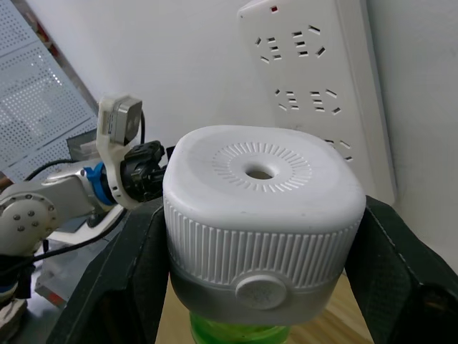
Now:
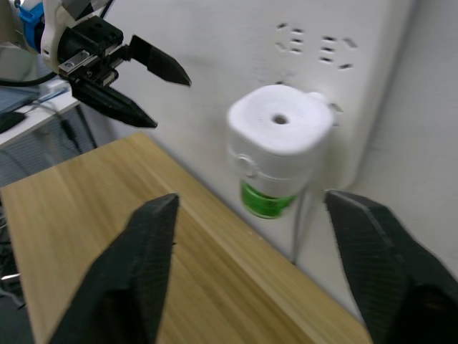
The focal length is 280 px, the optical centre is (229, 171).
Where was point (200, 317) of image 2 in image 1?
out of view
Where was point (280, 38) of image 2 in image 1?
[280, 100]
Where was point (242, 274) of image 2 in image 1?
[326, 314]
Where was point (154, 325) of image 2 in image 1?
on the gripper
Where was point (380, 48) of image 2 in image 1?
[356, 90]
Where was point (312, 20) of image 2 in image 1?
[296, 83]
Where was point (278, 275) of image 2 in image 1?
hidden
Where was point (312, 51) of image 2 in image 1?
[307, 105]
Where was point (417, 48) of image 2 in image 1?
[394, 75]
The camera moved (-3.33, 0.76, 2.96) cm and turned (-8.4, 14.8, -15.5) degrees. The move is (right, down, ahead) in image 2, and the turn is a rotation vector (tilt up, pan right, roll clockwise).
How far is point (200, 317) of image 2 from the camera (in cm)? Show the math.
Match in image 1: out of view, so can't triangulate
Depth: about 31.4 cm
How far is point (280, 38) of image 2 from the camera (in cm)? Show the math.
Match in image 1: (280, 100)
Lens distortion: small
Corrected for the turn = (280, 100) rotated by (8.4, -14.8, 15.5) degrees = (232, 64)
Shift in x = 232 - 280 = -48 px
Pixels from centre = 232 - 229 = 3 px
Depth = (focal length * move right - pixels from centre * move ahead) / shift = (280 * (-3.33) - 3 * 2.96) / (-48) = (-932.4 - 8.88) / (-48) = -941.28 / (-48) = 19.6 cm
